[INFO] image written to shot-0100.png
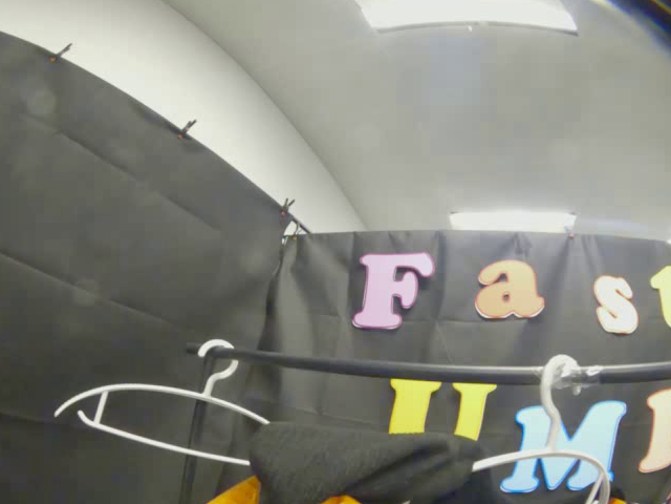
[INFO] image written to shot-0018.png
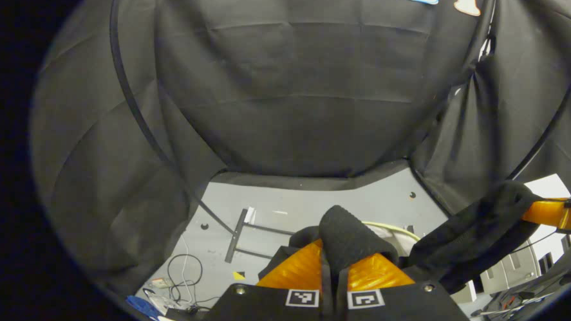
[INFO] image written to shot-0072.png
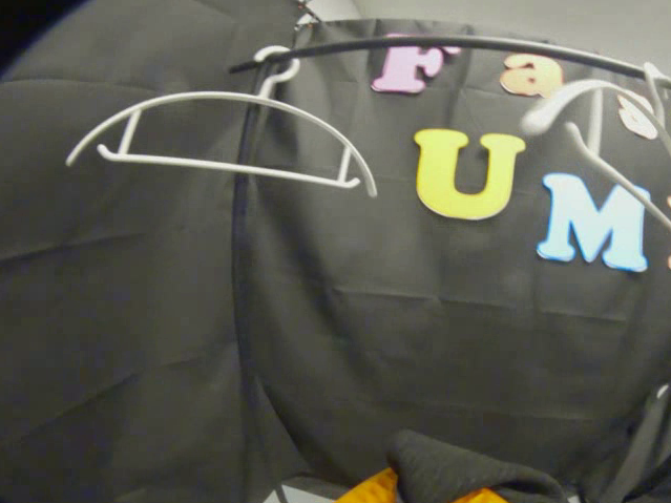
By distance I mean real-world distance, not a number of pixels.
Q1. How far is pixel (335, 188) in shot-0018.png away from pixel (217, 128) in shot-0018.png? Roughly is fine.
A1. Roughly 69 centimeters

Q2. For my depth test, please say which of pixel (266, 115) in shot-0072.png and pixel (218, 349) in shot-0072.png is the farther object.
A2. Pixel (266, 115) in shot-0072.png

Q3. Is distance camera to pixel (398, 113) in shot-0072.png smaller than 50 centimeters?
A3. No

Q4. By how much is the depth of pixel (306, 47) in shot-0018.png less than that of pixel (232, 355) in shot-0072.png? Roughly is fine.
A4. 30 centimeters

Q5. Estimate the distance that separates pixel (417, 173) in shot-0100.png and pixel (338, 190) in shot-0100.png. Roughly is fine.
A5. Roughly 77 centimeters

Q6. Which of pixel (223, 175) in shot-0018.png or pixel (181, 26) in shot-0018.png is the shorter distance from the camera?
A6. Pixel (181, 26) in shot-0018.png

